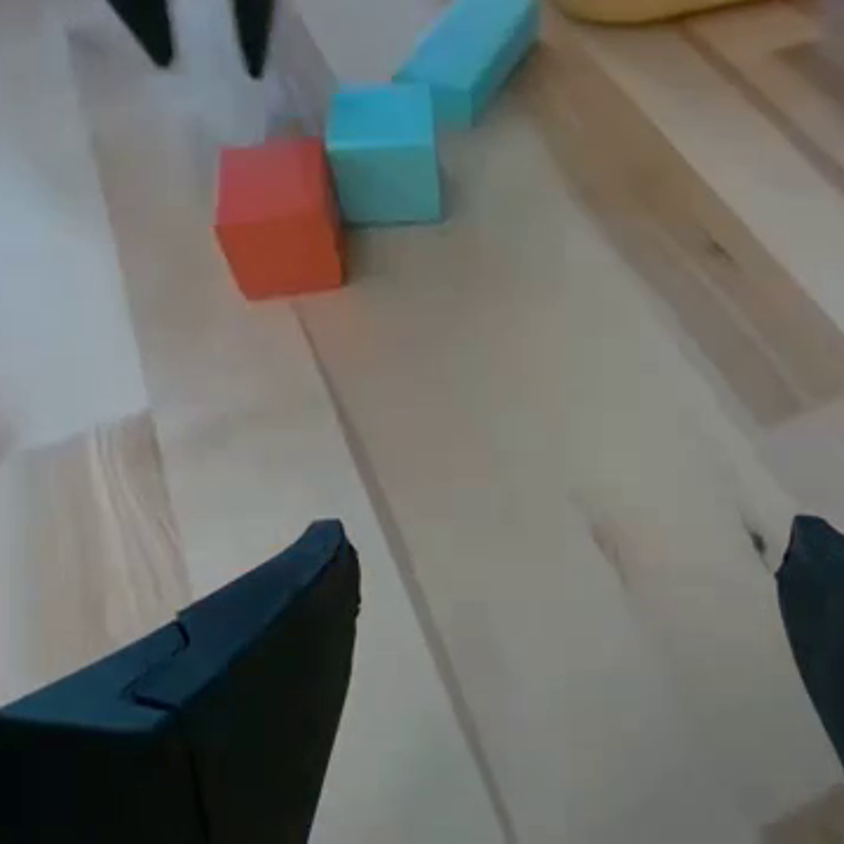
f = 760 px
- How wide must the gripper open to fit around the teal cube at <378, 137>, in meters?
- A grasp on the teal cube at <378, 137> requires a jaw opening of about 0.030 m.
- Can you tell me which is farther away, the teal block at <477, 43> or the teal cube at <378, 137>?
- Out of the teal block at <477, 43> and the teal cube at <378, 137>, the one further from the camera is the teal block.
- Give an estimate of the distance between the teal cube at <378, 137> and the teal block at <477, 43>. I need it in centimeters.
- The teal cube at <378, 137> and the teal block at <477, 43> are 7.6 cm apart.
